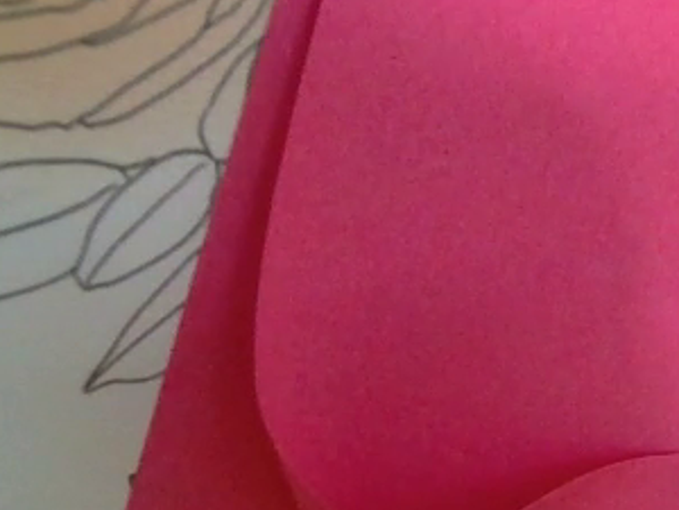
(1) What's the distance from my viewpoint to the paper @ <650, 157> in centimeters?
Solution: 7.7
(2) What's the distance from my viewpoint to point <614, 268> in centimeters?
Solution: 8.0
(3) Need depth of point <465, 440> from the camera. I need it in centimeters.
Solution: 8.0
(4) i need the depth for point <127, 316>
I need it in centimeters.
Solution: 6.0
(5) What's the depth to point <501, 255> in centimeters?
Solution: 7.3
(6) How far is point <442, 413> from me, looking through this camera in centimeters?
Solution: 7.7
